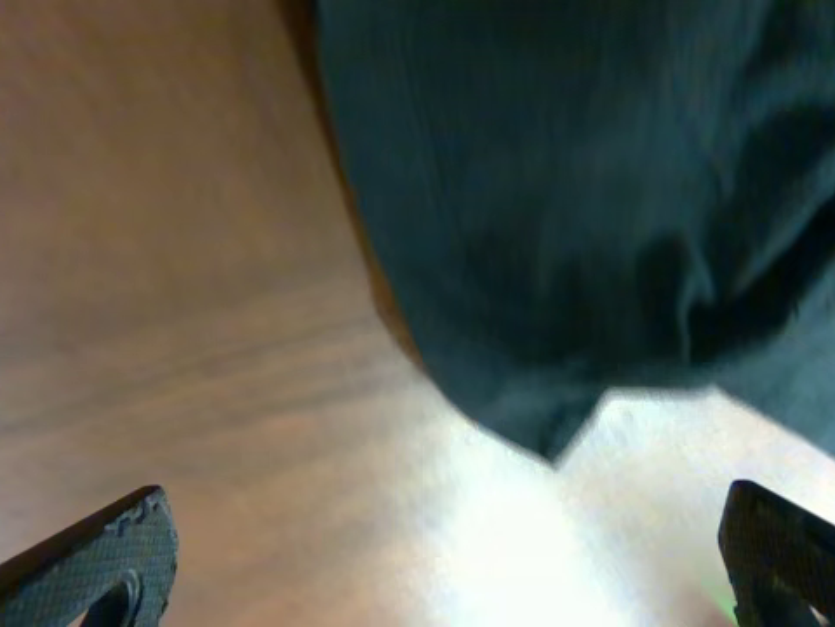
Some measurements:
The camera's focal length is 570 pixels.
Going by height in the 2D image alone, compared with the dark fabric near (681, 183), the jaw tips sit lower.
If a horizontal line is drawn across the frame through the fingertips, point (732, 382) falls above it.
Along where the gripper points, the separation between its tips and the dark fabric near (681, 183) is 11.3 centimeters.
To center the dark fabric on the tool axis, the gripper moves 7.5 centimeters right and 3.0 centimeters up.
